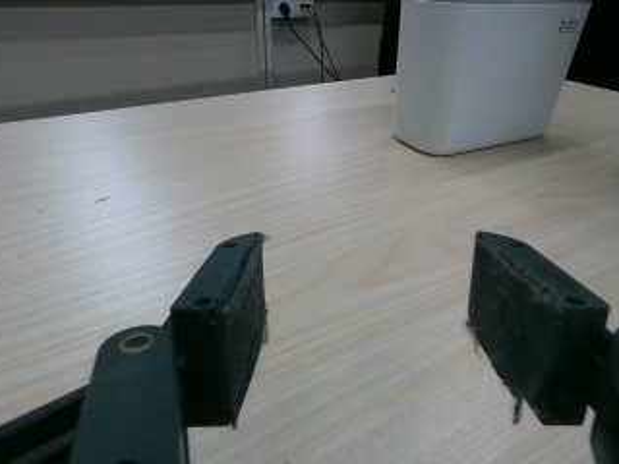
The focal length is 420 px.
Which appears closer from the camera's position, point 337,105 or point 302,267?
point 302,267

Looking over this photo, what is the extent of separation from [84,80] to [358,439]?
1538 millimetres

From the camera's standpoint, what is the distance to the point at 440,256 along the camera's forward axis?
21.9 cm

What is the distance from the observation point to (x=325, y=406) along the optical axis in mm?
144

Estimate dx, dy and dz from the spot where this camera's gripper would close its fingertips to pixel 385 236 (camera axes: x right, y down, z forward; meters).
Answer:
(0.027, -0.005, 0.122)

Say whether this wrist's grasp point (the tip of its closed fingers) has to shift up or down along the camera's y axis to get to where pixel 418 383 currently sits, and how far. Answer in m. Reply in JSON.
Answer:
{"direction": "down", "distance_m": 0.048}

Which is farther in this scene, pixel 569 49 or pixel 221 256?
pixel 569 49

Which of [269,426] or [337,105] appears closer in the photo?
[269,426]

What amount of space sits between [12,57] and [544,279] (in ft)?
5.19

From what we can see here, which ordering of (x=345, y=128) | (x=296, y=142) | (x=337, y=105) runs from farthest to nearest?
(x=337, y=105)
(x=345, y=128)
(x=296, y=142)

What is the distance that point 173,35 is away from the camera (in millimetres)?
1413

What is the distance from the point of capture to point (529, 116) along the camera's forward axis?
1.122 ft

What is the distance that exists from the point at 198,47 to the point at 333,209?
4.633 feet

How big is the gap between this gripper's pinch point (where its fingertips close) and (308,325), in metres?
0.07

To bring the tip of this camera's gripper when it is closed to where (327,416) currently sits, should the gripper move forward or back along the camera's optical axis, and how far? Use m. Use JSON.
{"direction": "forward", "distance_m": 0.029}

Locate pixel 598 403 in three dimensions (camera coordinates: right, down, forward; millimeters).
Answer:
(47, 28, 65)

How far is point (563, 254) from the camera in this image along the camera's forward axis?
0.22 meters

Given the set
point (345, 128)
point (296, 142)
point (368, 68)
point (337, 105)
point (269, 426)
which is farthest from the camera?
point (368, 68)

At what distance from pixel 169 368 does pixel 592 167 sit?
361 millimetres

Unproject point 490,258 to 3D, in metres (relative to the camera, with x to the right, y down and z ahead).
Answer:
(0.040, 0.006, 0.091)

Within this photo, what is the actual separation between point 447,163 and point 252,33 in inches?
55.09

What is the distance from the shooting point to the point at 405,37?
12.19 inches

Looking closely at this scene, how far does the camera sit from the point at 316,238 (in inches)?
9.15

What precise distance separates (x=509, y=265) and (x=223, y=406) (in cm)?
6.2

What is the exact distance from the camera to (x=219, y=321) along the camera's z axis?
2.83 inches

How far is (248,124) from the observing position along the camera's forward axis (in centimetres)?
39.3

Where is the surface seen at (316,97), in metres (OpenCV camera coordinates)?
(0.008, -0.152, 0.475)
